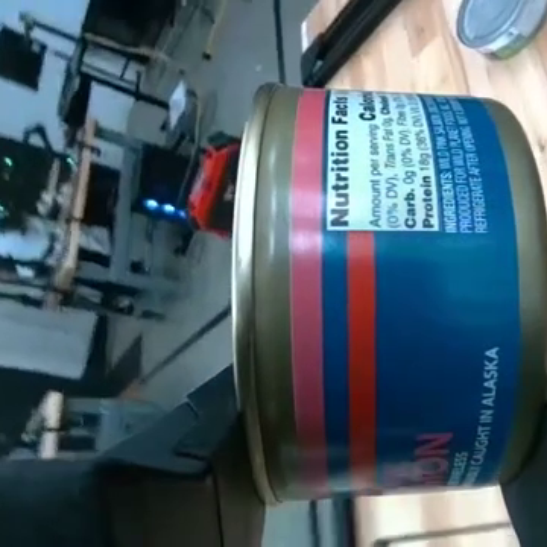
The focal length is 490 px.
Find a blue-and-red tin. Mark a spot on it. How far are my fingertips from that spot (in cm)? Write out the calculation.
Where the fingertips would meet: at (375, 363), depth ≈ 11.0 cm
Blue-and-red tin: at (394, 289), depth ≈ 6.7 cm
Ahead = object depth - fingertip depth = 6.7 - 11.0 = -4.3 cm
Right of the fingertips ≈ -0.1 cm
Down from the fingertips ≈ -1.7 cm
Total distance = sqrt(ahead^2 + right^2 + down^2) = sqrt((-4.3)^2 + (-0.1)^2 + (-1.7)^2) = 4.6 cm
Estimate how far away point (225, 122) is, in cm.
378.2
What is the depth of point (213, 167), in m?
2.69
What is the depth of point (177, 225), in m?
3.95
